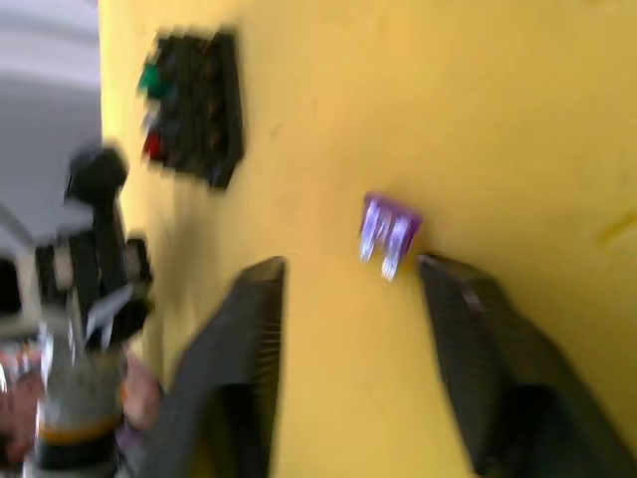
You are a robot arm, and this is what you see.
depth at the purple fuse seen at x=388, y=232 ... 104 millimeters.
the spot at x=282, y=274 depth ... 89 millimeters.
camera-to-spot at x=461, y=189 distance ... 94 millimeters.
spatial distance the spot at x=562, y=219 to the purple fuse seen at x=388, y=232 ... 40 millimeters.
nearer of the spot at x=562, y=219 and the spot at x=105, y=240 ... The spot at x=562, y=219.
